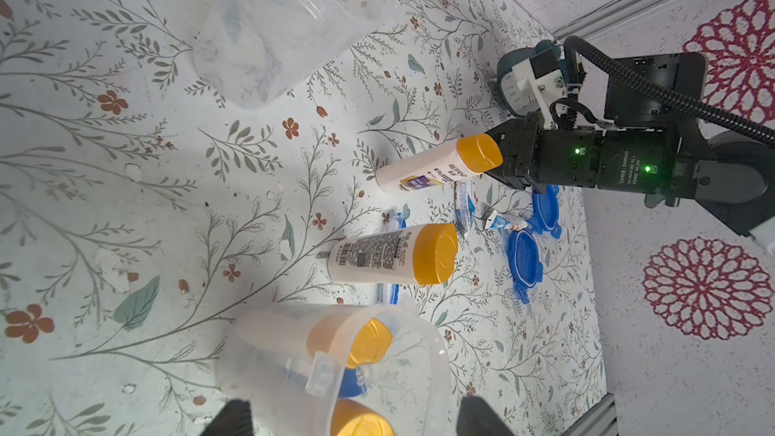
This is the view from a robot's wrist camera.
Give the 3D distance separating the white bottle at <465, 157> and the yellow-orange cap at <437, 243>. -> ~8.8 cm
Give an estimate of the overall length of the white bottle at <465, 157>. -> 11.5 cm end to end.
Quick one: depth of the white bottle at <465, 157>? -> The depth is 28.4 cm.
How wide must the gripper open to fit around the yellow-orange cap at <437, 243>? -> Just about 2.9 cm.
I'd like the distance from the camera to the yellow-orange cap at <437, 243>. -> The depth is 23.0 cm.
